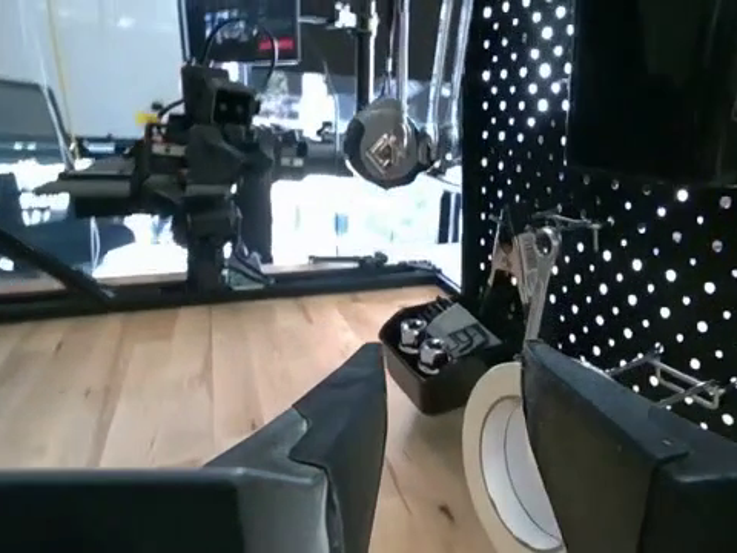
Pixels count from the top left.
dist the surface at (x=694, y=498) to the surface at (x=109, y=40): 361 cm
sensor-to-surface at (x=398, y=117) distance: 38 cm
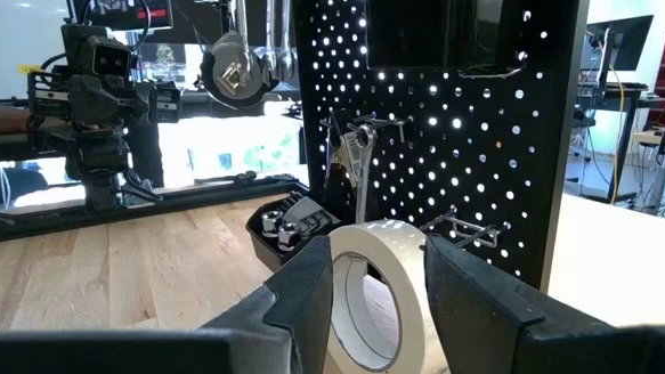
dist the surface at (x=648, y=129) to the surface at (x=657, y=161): 34 cm
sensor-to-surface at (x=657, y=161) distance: 242 cm
